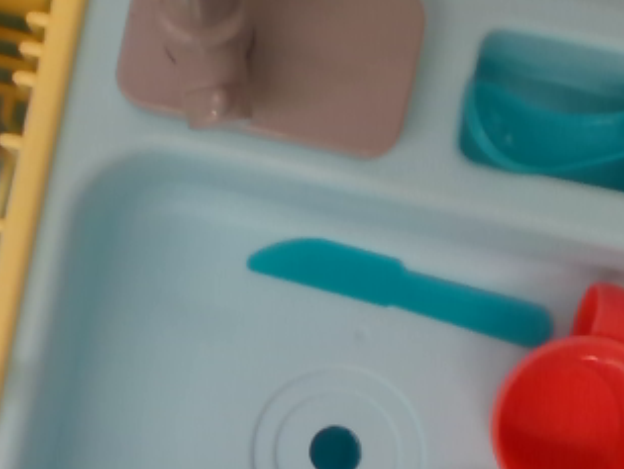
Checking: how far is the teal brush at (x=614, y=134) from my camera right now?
15.3 in
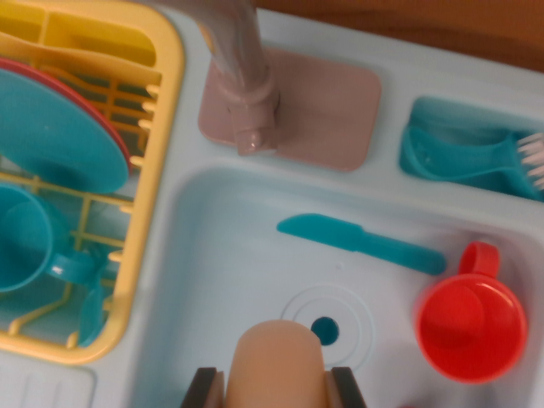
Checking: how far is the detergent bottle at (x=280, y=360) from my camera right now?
5.7 in
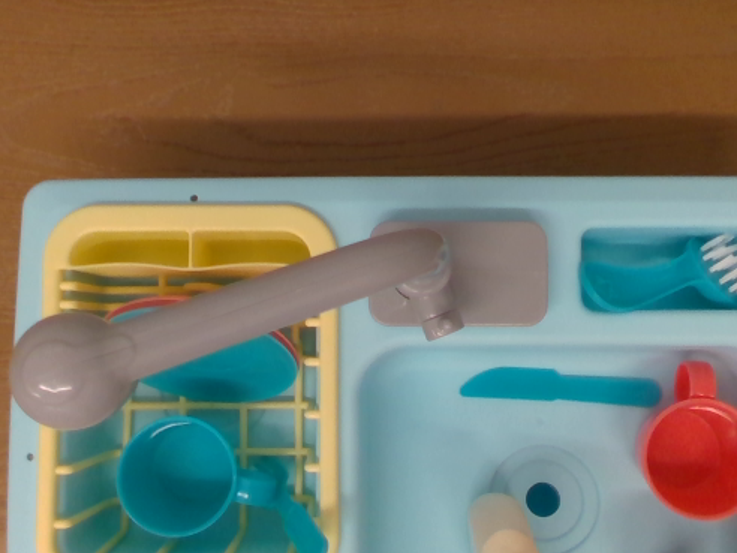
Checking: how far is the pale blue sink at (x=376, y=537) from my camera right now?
19.5 in
